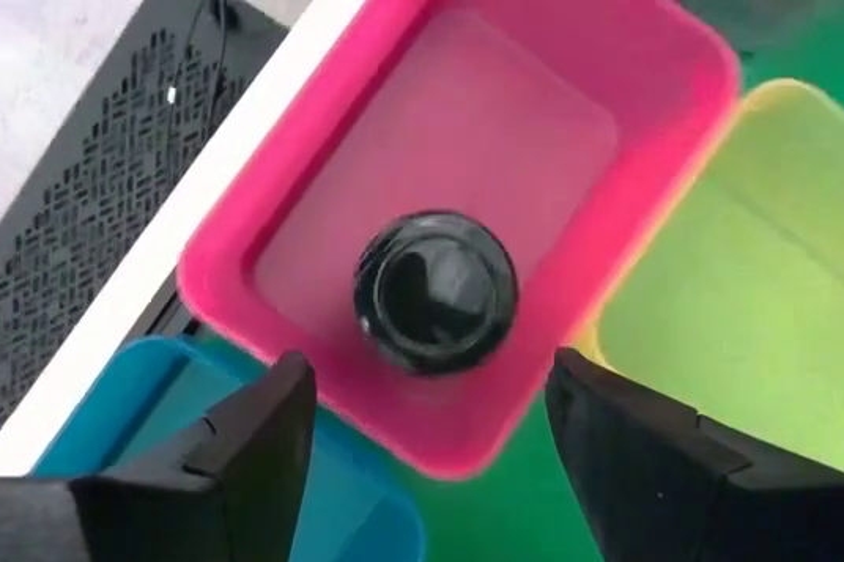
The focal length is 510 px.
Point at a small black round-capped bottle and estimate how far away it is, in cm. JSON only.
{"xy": [436, 295], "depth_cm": 13.3}
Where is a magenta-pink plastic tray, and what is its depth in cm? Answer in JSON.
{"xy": [287, 254], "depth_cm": 23.6}
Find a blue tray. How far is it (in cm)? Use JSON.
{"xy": [134, 413], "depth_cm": 22.3}
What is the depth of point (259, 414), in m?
0.07
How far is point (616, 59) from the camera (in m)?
0.21
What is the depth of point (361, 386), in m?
0.21
